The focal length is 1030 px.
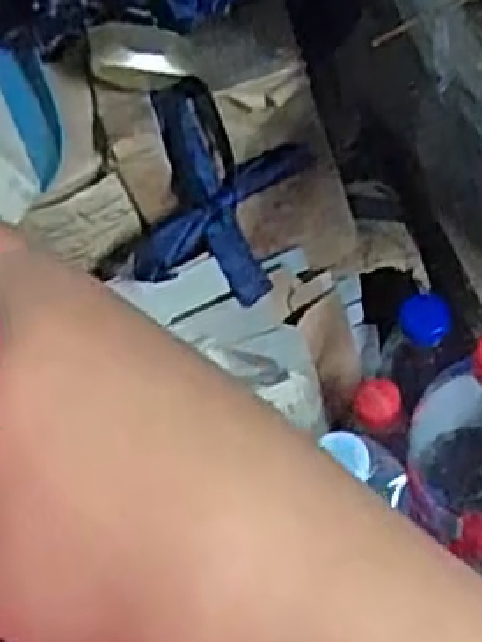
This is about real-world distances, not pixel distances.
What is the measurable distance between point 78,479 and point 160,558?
26mm

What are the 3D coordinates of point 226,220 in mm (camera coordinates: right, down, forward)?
(-7, -53, 561)

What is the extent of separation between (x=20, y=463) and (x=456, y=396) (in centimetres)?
47.8

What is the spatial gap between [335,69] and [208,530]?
0.434 meters

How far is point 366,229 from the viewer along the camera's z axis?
0.646m

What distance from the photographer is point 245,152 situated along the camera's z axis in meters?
0.551

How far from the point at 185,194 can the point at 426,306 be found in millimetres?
176

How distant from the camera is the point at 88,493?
23.4 cm

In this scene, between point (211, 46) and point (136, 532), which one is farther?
point (211, 46)

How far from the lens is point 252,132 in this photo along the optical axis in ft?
1.778

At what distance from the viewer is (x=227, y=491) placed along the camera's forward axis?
23.6 cm

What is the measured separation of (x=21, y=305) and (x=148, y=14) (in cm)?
35.4

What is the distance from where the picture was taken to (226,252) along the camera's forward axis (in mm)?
575

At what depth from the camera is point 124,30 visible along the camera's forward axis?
1.746 ft

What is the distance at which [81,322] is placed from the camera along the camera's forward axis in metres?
0.252

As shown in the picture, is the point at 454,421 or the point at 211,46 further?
the point at 454,421

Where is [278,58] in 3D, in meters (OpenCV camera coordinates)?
(0.020, -0.129, 0.527)

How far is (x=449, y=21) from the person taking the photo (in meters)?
0.437

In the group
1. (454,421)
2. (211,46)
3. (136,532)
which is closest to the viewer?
(136,532)

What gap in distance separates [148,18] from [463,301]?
24.7 cm

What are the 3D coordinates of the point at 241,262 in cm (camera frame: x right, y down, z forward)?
(0.1, -3.2, 58.1)

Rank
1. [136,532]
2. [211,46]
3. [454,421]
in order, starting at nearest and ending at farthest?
[136,532], [211,46], [454,421]
